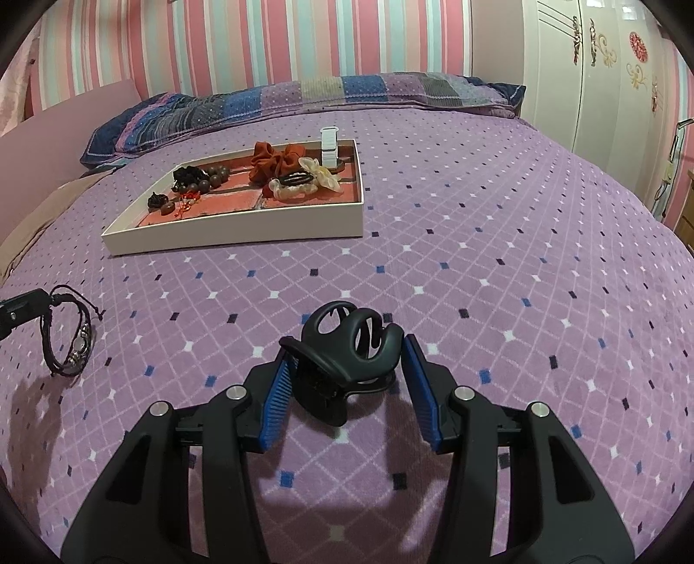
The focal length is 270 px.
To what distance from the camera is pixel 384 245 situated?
23.3 cm

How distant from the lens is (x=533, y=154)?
0.46 metres

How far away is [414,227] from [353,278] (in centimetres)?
9.1

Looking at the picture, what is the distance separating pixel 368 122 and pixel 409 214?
553 mm

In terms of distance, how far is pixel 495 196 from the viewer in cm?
29.8

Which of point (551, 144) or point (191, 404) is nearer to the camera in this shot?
point (191, 404)

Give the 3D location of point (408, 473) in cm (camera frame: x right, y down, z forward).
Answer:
(2.9, 9.1, 9.7)

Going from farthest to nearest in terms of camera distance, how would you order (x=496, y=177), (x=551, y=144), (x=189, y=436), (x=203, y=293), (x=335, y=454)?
1. (x=551, y=144)
2. (x=496, y=177)
3. (x=203, y=293)
4. (x=335, y=454)
5. (x=189, y=436)

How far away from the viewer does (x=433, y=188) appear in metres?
0.32

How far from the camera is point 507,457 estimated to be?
0.09m

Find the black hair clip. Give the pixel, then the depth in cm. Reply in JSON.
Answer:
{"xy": [347, 347], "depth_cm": 10.1}

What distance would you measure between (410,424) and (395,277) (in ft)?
0.37

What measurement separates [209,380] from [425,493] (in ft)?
0.44

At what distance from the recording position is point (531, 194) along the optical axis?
305 millimetres

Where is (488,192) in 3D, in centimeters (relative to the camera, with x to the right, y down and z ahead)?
(18.7, -11.0, 30.6)

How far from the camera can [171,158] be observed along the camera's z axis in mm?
662

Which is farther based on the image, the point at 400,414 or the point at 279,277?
the point at 279,277

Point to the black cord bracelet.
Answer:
(70, 334)

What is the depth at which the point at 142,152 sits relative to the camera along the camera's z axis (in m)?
0.88
